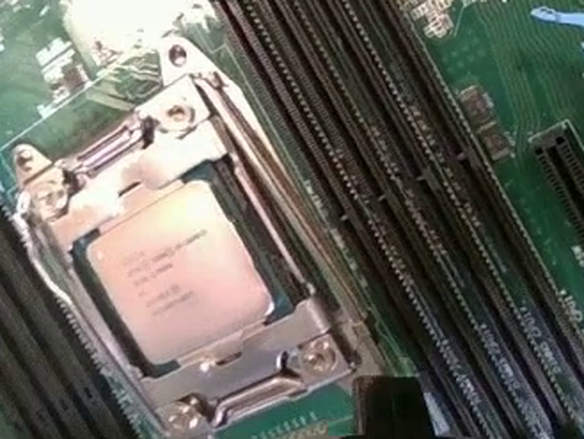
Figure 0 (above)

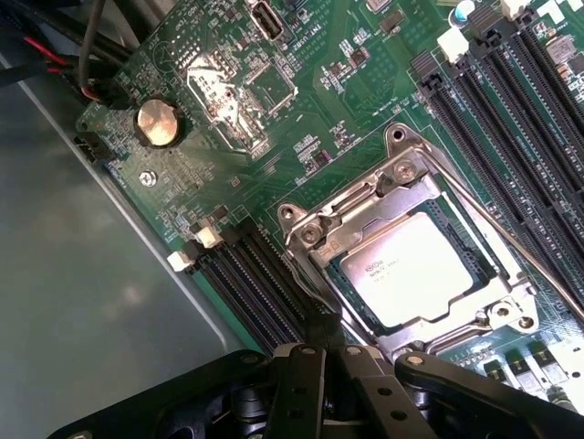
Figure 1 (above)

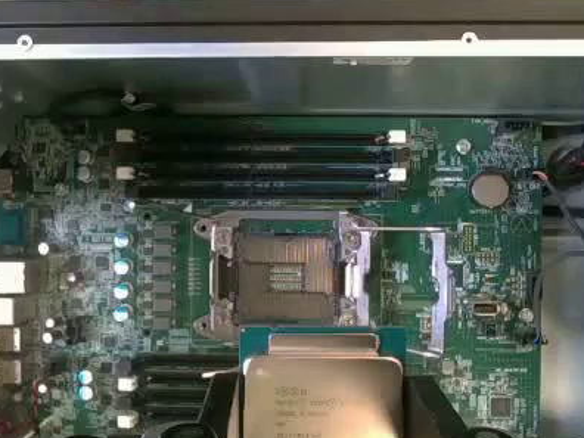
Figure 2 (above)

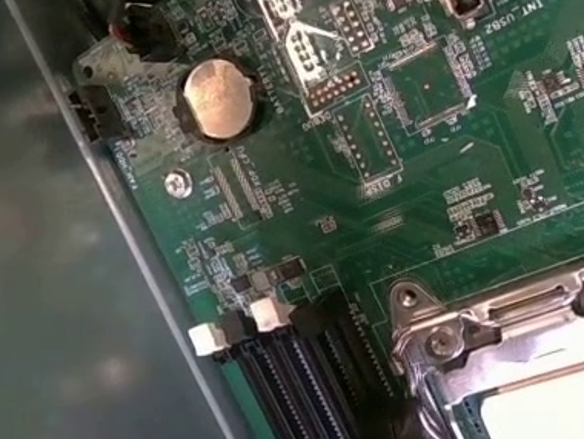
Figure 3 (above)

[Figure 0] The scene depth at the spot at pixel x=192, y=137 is 16.8 cm.
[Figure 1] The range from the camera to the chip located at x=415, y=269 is 14.5 cm.
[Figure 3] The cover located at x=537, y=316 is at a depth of 13.6 cm.
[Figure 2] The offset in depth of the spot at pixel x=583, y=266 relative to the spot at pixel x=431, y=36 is 16.3 cm.
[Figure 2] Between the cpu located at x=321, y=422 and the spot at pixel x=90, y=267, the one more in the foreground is the cpu located at x=321, y=422.
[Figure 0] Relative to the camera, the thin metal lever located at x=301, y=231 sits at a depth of 16.9 cm.
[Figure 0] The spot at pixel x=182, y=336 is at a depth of 18.3 cm.
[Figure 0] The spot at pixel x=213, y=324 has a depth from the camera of 17.8 cm.
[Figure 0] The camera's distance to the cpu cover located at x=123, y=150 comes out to 17.8 cm.
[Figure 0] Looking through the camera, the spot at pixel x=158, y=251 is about 17.8 cm away.
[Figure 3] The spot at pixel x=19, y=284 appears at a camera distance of 13.8 cm.
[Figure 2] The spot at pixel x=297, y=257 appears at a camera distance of 32.0 cm.
